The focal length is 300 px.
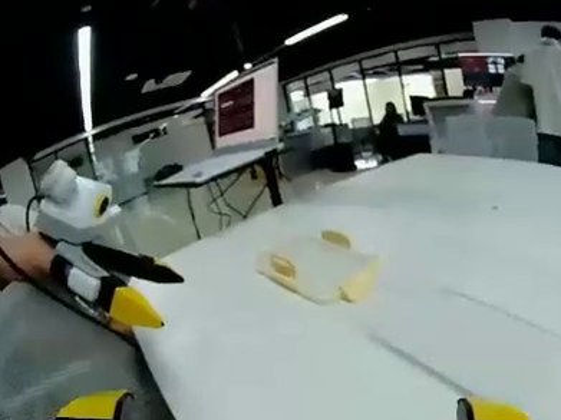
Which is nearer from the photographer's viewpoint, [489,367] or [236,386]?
[489,367]

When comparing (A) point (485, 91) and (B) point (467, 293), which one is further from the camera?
(A) point (485, 91)

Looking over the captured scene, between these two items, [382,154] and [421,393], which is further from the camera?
[382,154]

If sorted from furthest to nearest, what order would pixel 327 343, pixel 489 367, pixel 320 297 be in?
pixel 320 297, pixel 327 343, pixel 489 367

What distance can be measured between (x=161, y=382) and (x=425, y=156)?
1.167 metres

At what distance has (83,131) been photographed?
5202 millimetres

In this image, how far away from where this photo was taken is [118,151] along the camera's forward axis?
529.5 cm

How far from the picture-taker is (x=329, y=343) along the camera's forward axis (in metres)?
0.264

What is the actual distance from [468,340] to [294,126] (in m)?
5.810

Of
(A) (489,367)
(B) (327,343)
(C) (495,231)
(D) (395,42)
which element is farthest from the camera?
(D) (395,42)

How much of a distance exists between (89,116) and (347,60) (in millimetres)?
5055

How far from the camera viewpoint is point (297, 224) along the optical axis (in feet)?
2.039

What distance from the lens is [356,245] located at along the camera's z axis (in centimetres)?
45.3

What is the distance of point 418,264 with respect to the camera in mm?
362

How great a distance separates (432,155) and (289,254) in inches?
36.32

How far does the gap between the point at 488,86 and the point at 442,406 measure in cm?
363.9

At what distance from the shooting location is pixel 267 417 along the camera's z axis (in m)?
0.194

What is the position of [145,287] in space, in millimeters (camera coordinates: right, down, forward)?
(-246, 132, 499)

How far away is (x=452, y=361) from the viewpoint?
0.651 ft

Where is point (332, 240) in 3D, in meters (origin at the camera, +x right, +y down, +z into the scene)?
(0.075, 0.043, 0.437)

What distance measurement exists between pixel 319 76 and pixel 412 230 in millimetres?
5811

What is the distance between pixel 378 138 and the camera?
5142 mm

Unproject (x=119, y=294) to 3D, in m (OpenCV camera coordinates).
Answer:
(-0.143, 0.069, 0.234)
